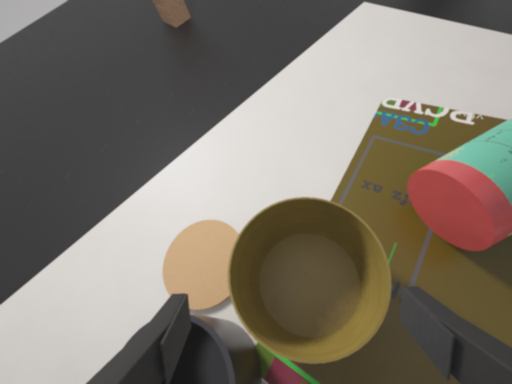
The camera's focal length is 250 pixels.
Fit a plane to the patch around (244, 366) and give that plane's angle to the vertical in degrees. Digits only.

1

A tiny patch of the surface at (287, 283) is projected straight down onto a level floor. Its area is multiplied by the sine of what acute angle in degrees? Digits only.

90

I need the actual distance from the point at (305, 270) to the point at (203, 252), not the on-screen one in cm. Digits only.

10

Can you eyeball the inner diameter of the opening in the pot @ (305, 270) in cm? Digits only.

10

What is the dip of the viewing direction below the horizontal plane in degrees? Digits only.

58

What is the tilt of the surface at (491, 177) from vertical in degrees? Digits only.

87

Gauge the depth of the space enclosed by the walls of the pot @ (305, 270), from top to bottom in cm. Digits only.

5

